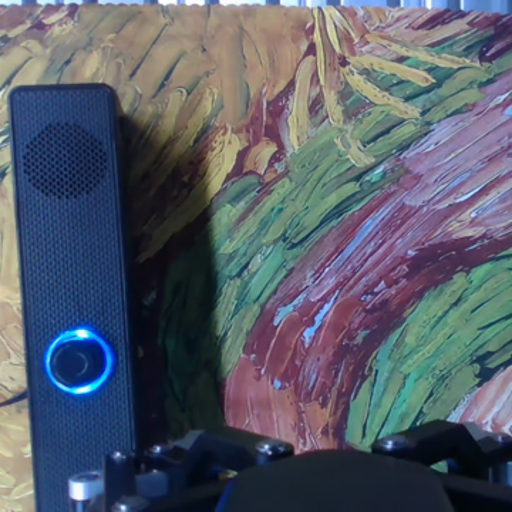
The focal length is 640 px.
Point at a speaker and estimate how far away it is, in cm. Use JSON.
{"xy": [73, 241], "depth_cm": 36.4}
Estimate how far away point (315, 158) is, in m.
0.425
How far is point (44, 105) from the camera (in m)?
0.364
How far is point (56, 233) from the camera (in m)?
0.364
